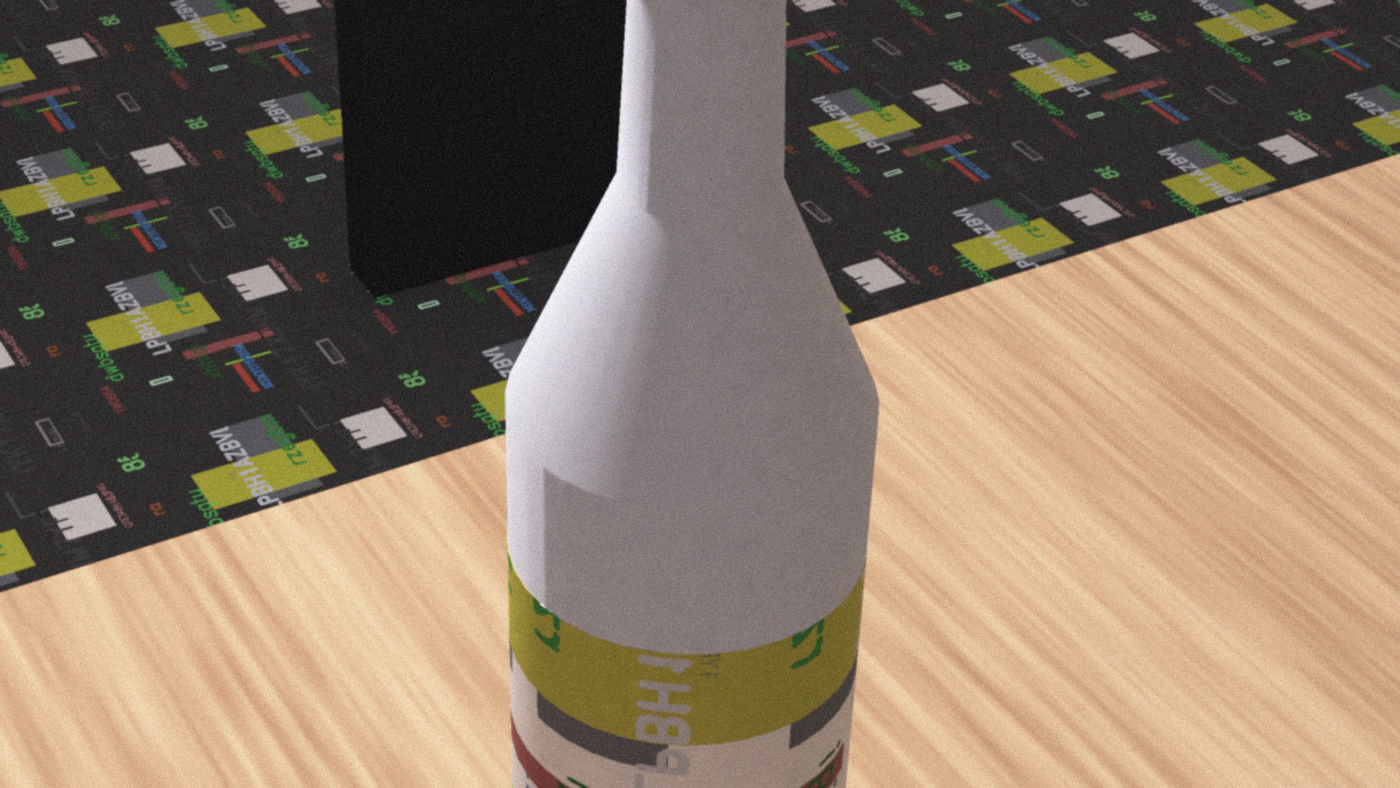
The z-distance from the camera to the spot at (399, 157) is 78.3 inches.
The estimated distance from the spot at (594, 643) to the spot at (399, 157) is 60.0 inches.
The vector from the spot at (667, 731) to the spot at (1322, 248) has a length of 19.1 inches.
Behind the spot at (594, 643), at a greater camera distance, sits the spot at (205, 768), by 7.0 inches.
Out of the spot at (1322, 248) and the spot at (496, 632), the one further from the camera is the spot at (1322, 248).
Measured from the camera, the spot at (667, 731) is 20.0 inches away.
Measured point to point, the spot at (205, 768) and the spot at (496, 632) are 3.8 inches apart.
